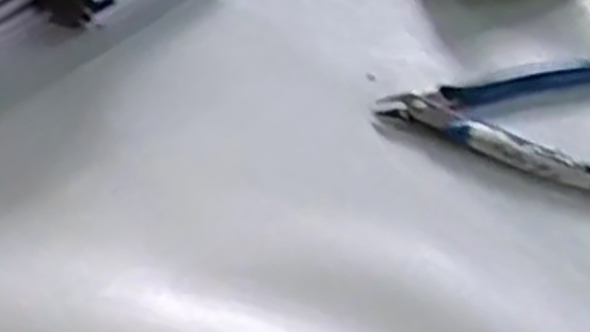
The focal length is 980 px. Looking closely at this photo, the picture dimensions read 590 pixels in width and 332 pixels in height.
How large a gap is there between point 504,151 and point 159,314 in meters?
0.172

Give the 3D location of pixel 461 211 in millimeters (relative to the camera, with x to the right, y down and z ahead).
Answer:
(73, 20, 442)

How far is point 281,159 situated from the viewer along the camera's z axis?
45.1 centimetres

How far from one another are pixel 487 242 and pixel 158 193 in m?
0.146

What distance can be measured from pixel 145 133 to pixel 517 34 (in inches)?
7.42

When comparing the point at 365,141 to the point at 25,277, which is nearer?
the point at 25,277

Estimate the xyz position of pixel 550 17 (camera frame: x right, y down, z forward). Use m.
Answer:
(0.124, -0.073, 0.491)

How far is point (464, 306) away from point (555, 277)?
0.043 meters

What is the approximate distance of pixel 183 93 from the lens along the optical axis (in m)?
0.459

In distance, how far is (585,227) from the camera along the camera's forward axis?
1.453 feet

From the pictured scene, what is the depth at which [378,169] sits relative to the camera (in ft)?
1.478

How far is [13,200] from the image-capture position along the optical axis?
1.376ft

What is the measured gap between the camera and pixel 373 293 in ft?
1.385

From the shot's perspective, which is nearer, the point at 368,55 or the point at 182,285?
the point at 182,285

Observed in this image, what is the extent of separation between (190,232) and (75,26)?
12.3cm

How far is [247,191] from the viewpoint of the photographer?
1.444 feet

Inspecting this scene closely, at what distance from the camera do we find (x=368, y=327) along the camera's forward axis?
0.413 m

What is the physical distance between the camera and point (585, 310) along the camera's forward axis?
42.6cm

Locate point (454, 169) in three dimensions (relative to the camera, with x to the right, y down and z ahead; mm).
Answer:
(72, 1, 451)

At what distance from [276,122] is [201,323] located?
106mm
